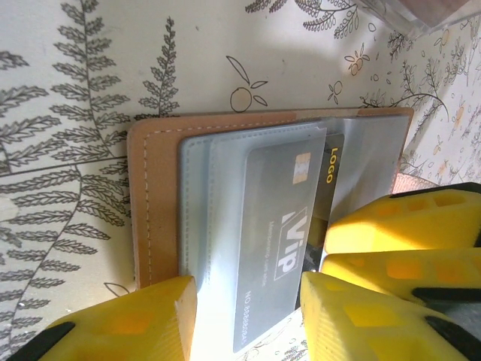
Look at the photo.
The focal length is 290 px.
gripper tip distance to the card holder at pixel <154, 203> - 4.1 centimeters
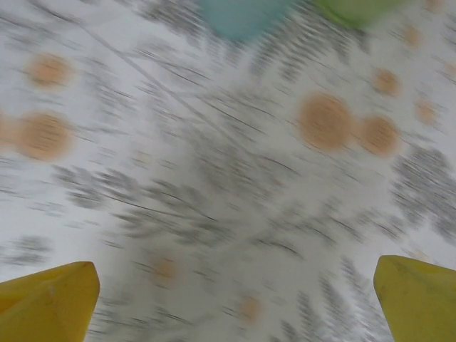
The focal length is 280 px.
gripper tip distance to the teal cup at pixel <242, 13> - 12.9 centimeters
